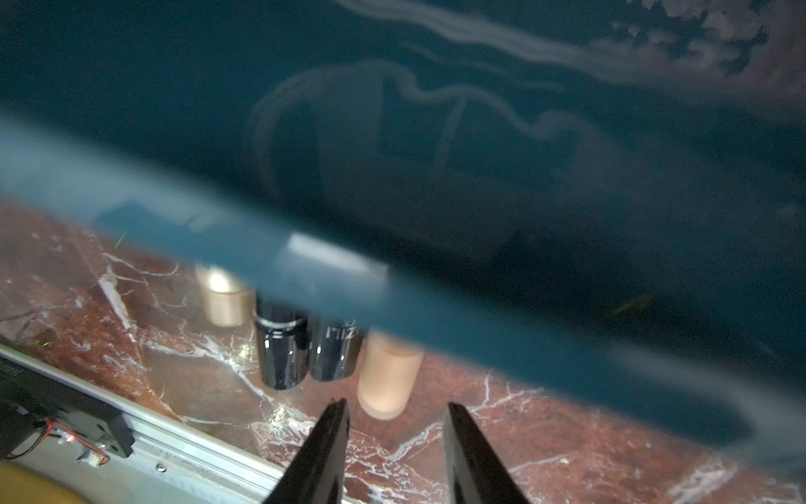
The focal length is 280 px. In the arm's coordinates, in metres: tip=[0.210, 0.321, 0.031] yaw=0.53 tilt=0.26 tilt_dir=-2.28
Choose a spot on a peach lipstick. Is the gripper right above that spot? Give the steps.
Peach lipstick: at (388, 379)
Spot straight below the gripper: (401, 395)
Offset right in the picture: about -0.005 m
Offset up in the picture: about 0.006 m
Picture right, in the arm's axes = (cos(yaw), sin(yaw)) = (cos(0.53), sin(0.53)) = (0.863, 0.506)
Picture up, in the arm's axes = (-sin(yaw), cos(yaw)) = (-0.506, 0.863)
Move = offset right * picture right + offset up * picture up = -0.005 * (0.863, 0.506) + 0.006 * (-0.506, 0.863) = (-0.007, 0.003) m
Target = tip + move = (0.210, 0.321) + (-0.007, 0.003) = (0.203, 0.324) m
Length of the move = sqrt((-0.007)^2 + 0.003^2) = 0.008 m
Lined up (within 0.02 m)? 0.008 < 0.02, so yes
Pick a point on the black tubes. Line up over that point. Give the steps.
Black tubes: at (305, 349)
Spot straight below the gripper: (401, 395)
Offset right in the picture: about -0.037 m
Offset up in the picture: about 0.009 m
Picture right, in the arm's axes = (cos(yaw), sin(yaw)) = (cos(0.53), sin(0.53)) = (0.863, 0.506)
Picture up, in the arm's axes = (-sin(yaw), cos(yaw)) = (-0.506, 0.863)
Move = offset right * picture right + offset up * picture up = -0.037 * (0.863, 0.506) + 0.009 * (-0.506, 0.863) = (-0.036, -0.011) m
Target = tip + move = (0.210, 0.321) + (-0.036, -0.011) = (0.174, 0.310) m
Length of the move = sqrt((-0.036)^2 + (-0.011)^2) = 0.038 m
Lined up to begin with (within 0.02 m)? 0.038 >= 0.02, so no
